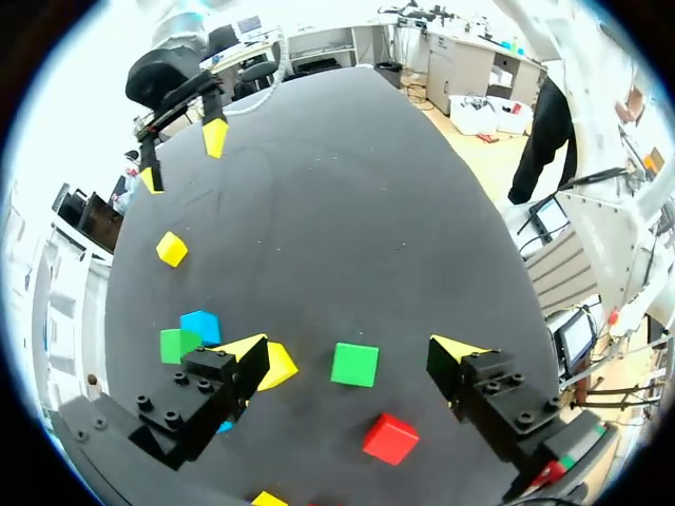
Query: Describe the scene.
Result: A wide-angle view looks over a dark grey table with scattered coloured blocks, between the black, yellow-tipped fingers of a gripper. Another gripper with yellow tips reaches in from the far left. Around the table is a bright, cluttered room with desks, chairs, white robotic equipment and a person's dark-clothed legs.
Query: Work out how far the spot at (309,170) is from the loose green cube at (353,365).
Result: It comes to 234 millimetres.
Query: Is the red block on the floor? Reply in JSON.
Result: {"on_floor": false, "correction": "The red block is on the dark grey table."}
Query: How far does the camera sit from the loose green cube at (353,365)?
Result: About 146 millimetres from the camera.
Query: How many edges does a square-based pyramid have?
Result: A square-based pyramid has eight edges.
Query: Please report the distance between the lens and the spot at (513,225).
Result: 695 millimetres, roughly.
